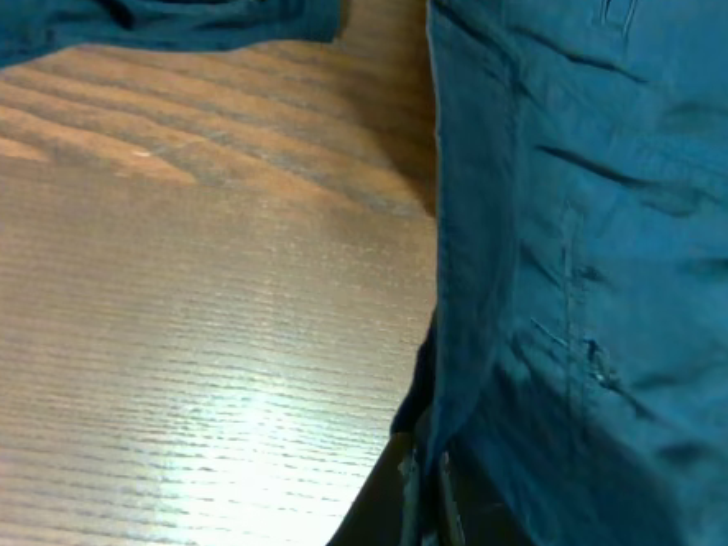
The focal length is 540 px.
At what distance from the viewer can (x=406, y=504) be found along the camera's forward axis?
7.1 centimetres

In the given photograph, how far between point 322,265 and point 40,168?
0.409ft

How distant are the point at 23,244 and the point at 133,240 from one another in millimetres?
44

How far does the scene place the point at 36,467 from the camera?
24.7 centimetres

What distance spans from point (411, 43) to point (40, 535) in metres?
0.274

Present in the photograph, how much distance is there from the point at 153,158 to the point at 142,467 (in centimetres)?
13.7

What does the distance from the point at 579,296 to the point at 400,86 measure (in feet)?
0.419

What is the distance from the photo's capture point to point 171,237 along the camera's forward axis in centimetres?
24.6

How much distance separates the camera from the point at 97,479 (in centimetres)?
24.9

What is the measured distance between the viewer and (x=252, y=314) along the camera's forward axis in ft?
0.819

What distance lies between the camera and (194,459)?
251 mm

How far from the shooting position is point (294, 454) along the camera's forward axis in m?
0.253

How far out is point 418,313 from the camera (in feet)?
0.832

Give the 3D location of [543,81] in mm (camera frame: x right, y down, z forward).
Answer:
(78, -84, 224)

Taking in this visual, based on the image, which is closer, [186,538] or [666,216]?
[666,216]

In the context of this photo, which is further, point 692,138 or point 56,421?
point 56,421

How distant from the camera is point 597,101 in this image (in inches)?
8.82

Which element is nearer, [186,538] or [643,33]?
[643,33]

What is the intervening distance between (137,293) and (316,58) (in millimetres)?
131

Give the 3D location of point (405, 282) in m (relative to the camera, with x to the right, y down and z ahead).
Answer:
(0.020, 0.004, 0.253)

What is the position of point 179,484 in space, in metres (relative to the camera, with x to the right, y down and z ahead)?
(-0.082, 0.095, 0.251)
